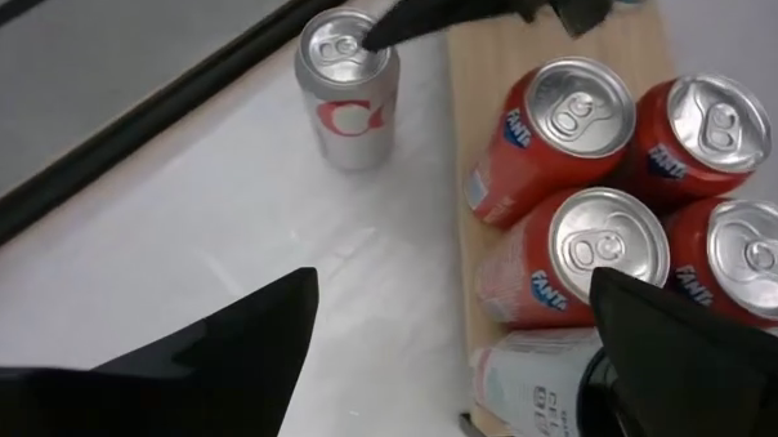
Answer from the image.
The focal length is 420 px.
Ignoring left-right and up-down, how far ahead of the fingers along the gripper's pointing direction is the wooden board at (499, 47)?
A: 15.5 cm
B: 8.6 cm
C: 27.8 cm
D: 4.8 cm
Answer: C
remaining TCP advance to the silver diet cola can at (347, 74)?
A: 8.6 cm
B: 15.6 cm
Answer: B
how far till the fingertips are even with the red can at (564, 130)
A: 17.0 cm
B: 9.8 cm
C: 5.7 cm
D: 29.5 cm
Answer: B
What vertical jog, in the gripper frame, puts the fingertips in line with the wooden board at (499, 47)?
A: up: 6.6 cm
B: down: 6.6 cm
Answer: A
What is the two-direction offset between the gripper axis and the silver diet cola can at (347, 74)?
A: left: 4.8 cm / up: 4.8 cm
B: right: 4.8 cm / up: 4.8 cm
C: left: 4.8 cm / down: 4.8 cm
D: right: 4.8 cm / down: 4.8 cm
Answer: A
